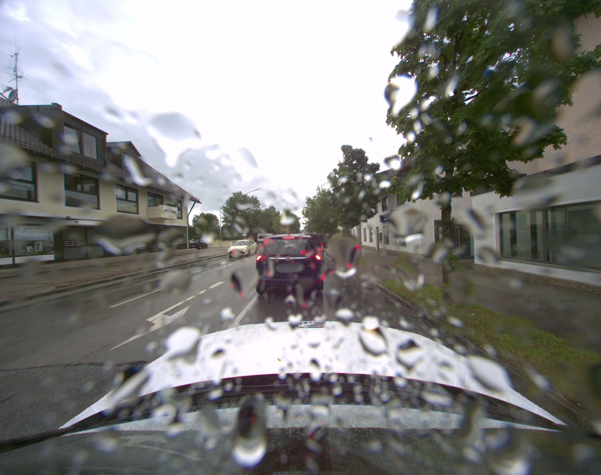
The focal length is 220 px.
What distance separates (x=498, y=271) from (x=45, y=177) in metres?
22.1

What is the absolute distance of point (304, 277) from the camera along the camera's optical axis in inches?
214

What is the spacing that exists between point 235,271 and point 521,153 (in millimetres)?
9884

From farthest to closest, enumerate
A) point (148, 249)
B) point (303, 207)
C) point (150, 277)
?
point (303, 207) → point (148, 249) → point (150, 277)

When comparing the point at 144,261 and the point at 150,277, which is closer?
the point at 150,277

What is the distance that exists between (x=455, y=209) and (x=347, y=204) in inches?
251

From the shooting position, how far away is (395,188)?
242 inches

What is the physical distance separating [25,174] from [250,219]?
107 ft

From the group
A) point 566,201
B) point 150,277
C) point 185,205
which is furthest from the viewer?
point 185,205

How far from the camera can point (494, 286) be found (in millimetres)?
6143

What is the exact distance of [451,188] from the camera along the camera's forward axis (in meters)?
4.44

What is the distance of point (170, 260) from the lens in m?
17.1

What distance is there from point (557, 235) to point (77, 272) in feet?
69.7

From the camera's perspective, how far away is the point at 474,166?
152 inches

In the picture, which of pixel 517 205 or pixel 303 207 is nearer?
pixel 517 205

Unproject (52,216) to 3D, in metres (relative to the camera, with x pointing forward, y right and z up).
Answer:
(12.85, -14.45, 1.10)

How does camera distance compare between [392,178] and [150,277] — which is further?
[150,277]

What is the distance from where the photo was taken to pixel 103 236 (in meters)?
16.1

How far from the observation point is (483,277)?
739 centimetres

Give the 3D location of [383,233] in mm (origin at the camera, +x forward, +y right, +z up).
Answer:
(20265, 7116, 229)

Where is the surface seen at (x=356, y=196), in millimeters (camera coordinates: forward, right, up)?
(16159, 3709, 2802)

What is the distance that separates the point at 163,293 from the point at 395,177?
711 cm

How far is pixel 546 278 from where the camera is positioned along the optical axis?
6009 mm
